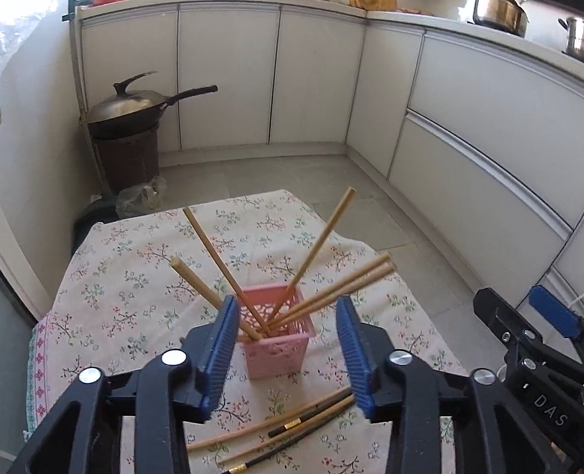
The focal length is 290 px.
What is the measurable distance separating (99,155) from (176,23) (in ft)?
1.866

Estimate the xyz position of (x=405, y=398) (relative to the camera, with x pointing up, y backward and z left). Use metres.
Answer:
(-0.046, -0.069, -0.033)

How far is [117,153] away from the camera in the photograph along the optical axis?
2.657ft

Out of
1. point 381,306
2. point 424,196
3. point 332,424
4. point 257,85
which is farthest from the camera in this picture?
point 257,85

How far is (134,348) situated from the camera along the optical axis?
330 mm

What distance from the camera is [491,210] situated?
2.227ft

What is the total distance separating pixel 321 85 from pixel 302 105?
0.130 metres

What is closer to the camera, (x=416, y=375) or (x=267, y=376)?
(x=416, y=375)

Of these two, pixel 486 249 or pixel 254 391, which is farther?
pixel 486 249

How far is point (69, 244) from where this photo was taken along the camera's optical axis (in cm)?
72.5

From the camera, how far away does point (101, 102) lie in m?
0.739

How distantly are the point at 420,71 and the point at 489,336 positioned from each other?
90.3 centimetres

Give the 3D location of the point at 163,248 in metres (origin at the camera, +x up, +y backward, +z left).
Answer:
(-0.021, -0.470, 0.224)

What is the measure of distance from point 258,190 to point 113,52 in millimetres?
832

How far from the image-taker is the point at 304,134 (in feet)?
4.309

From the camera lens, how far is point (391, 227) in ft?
3.437

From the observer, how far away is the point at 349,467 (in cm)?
24.6

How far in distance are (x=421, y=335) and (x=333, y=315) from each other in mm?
144

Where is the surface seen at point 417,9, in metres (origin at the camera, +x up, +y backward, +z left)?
(1.285, -1.134, -0.715)

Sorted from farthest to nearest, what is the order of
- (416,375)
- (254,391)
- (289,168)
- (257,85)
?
1. (289,168)
2. (257,85)
3. (254,391)
4. (416,375)

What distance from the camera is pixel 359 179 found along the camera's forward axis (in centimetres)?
129.9

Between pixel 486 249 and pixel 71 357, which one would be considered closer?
pixel 71 357

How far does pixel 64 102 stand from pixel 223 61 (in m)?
0.630
